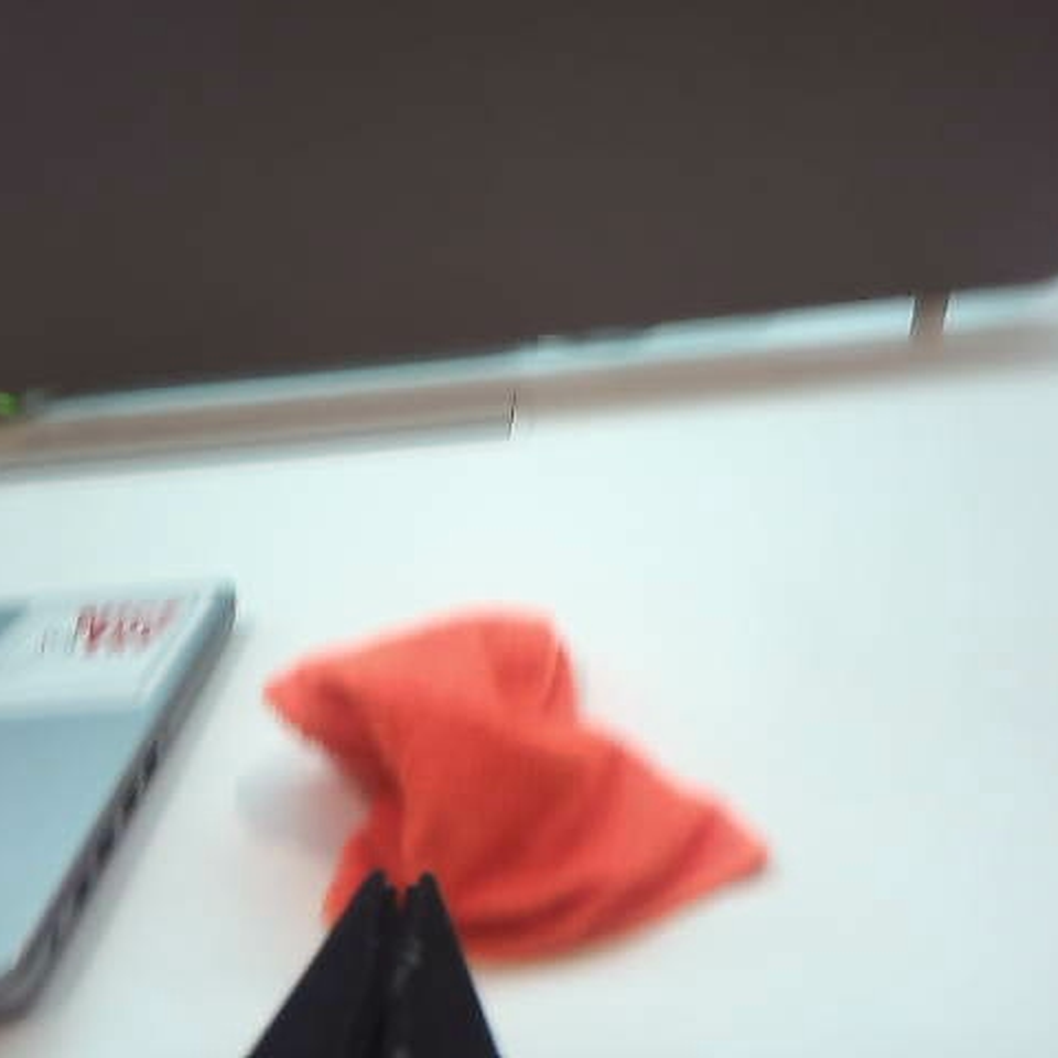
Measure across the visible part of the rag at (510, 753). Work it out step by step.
True size: about 11.9 cm
Edges: (470, 612), (567, 953)
Size in the image = sqrt((567 - 470)^2 + (953 - 612)^2) = 355 px
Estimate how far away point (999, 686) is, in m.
0.367
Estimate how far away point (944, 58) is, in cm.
67.6
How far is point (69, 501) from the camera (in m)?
0.653
